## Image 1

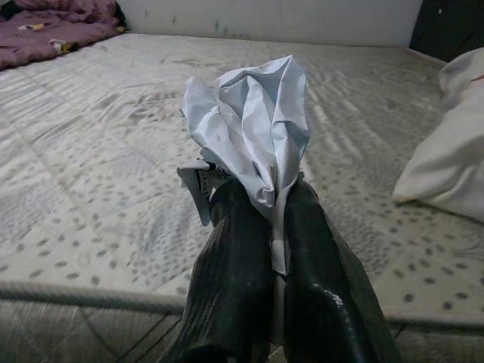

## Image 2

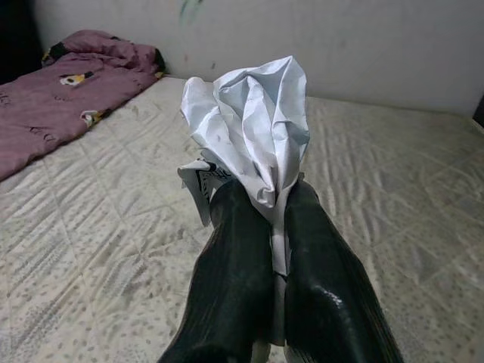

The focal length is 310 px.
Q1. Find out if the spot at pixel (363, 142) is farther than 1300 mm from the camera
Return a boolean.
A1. false

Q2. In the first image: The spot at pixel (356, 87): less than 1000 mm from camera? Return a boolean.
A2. true

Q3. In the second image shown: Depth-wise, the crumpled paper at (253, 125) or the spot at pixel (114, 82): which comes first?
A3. Pretty sure it's the crumpled paper at (253, 125).

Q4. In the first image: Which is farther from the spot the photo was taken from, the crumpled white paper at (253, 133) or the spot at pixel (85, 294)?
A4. The more distant is the spot at pixel (85, 294).

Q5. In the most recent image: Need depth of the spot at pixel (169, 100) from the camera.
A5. It's 1097 mm away.

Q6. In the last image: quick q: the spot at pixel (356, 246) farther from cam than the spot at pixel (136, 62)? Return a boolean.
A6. false

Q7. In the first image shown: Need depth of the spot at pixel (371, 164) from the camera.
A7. The camera is 406 mm from the spot at pixel (371, 164).

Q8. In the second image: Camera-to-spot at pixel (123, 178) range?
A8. 716 mm from the camera.

